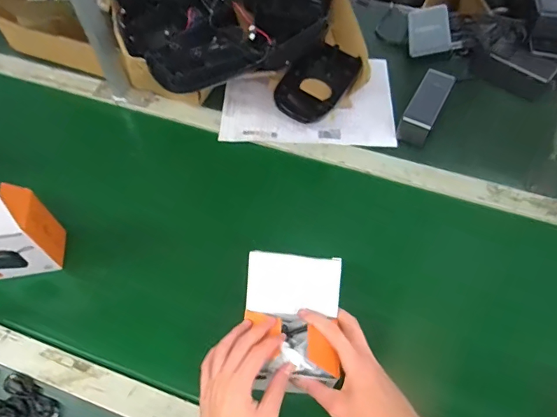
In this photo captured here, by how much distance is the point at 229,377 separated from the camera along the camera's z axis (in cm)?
38.9

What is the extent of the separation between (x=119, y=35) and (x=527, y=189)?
2.176ft

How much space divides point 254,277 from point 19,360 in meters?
0.324

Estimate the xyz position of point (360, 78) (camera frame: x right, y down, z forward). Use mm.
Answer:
(129, -206, 680)

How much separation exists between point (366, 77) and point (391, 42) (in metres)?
0.227

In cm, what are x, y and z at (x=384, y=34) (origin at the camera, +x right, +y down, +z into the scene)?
(21.3, -34.9, 86.0)

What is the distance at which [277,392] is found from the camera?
1.308ft

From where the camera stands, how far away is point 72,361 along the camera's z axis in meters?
0.532

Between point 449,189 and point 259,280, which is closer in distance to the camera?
point 259,280

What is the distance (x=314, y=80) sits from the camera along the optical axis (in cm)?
69.9

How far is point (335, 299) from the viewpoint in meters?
0.447

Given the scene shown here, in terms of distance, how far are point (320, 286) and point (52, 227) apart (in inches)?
15.30

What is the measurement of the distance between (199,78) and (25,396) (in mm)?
447

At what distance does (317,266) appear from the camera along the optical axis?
17.83 inches

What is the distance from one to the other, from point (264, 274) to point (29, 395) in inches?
12.61

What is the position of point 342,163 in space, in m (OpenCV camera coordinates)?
(0.105, -0.074, 0.705)

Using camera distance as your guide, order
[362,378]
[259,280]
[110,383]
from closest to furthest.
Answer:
[362,378] → [259,280] → [110,383]

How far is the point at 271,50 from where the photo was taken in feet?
2.060

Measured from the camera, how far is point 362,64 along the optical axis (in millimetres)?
698

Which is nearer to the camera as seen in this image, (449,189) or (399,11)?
(449,189)

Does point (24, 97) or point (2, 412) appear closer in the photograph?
point (2, 412)

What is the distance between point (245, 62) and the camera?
0.604 metres

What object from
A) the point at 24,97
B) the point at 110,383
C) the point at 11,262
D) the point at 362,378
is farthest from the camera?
the point at 24,97
